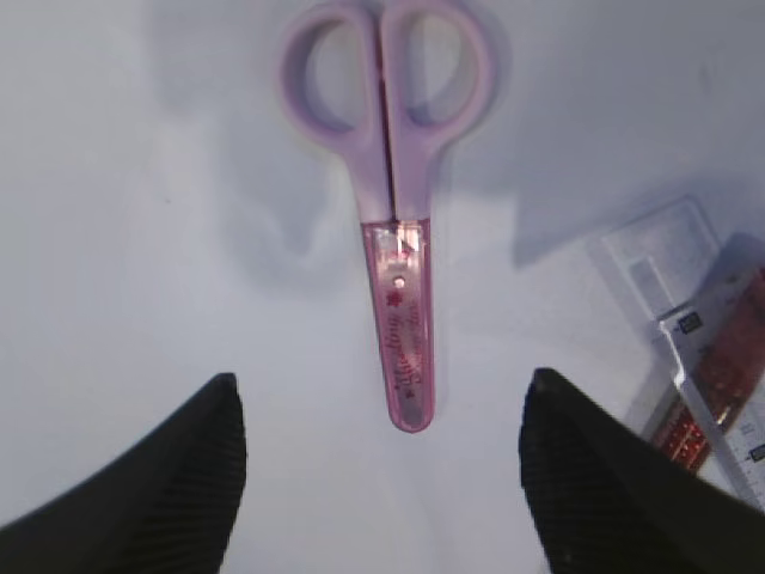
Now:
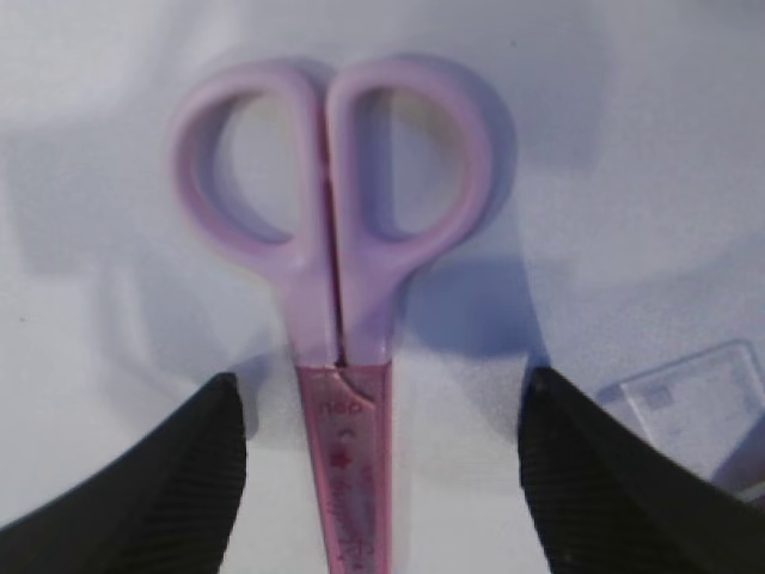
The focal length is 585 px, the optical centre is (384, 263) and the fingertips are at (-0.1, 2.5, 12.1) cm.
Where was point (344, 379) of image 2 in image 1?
[396, 233]
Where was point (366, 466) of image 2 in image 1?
[414, 305]
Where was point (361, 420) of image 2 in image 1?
[409, 266]
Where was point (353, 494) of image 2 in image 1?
[404, 329]
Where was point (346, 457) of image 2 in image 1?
[398, 297]
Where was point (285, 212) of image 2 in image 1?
[352, 110]
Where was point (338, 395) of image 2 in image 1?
[392, 245]
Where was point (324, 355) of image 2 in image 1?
[381, 214]
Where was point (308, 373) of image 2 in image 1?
[370, 228]
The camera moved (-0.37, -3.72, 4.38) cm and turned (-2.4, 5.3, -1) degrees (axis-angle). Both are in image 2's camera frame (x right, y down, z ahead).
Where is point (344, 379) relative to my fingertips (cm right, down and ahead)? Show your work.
In image 1: (396, 233)
Lens distortion: small
Corrected for the turn = (396, 233) rotated by (2.4, -5.3, 1) degrees = (343, 208)
Shift in y = 208 - 379 = -171 px
Pixels from centre = 208 - 263 = -55 px
Depth = (focal length × move down - pixels from centre × move ahead) / shift = (585 × (-3.72) - (-55) × 4.38) / (-171) = (-2176.2 - (-240.9)) / (-171) = -1935.3 / (-171) = 11.3 cm
Right of the camera = (x - centre x) × depth / focal length = (344 - 384) × 11.3 / 585 = -0.8 cm
Down from the camera = (y - centre y) × depth / focal length = (379 - 263) × 11.3 / 585 = 2.2 cm
Offset = (right, down, depth) - fingertips = (-0.8, 2.2, 11.3) - (-0.1, 2.5, 12.1) = (-0.7, -0.3, -0.8) cm
Between the fingers? yes
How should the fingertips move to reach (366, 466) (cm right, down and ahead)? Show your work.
In image 1: (414, 305)
Lens distortion: small
Corrected for the turn = (414, 305) rotated by (2.4, -5.3, 1) degrees = (359, 280)
Shift in y = 280 - 466 = -186 px
Pixels from centre = 280 - 263 = 17 px
Depth = (focal length × move down - pixels from centre × move ahead) / shift = (585 × (-3.72) - 17 × 4.38) / (-186) = (-2176.2 - 74.46) / (-186) = -2250.66 / (-186) = 12.1 cm
Right of the camera = (x - centre x) × depth / focal length = (366 - 384) × 12.1 / 585 = -0.4 cm
Down from the camera = (y - centre y) × depth / focal length = (466 - 263) × 12.1 / 585 = 4.2 cm
Offset = (right, down, depth) - fingertips = (-0.4, 4.2, 12.1) - (-0.1, 2.5, 12.1) = (-0.3, 1.7, 0.0) cm
Between the fingers? maybe
